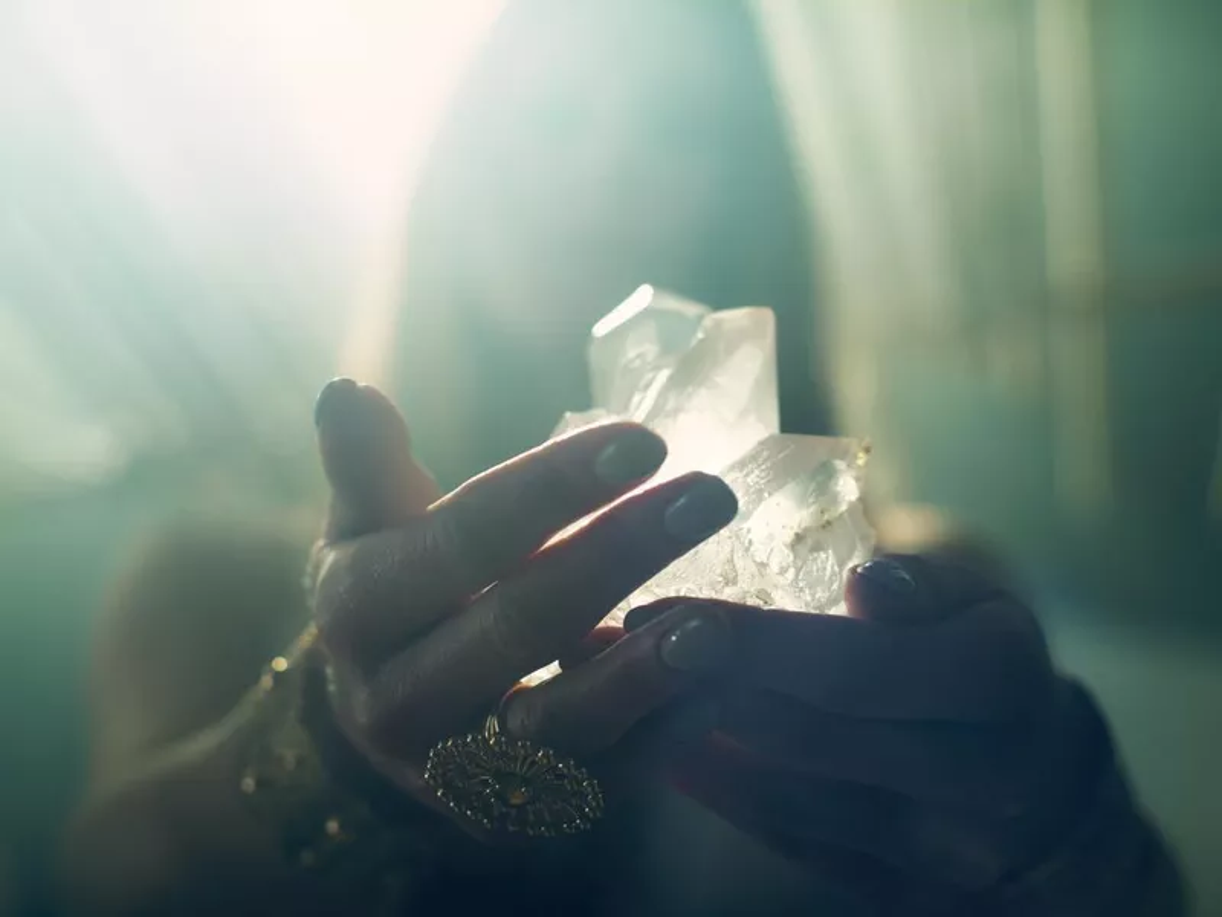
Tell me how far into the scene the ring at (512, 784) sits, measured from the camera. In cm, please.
26.1 cm.
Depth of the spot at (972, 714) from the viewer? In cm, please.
25.3 cm.
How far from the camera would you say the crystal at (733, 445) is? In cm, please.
27.5 cm.
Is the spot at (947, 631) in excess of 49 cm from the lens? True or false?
False.
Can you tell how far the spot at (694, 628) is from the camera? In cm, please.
22.7 cm.
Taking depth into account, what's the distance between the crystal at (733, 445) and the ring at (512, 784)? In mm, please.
87 mm.
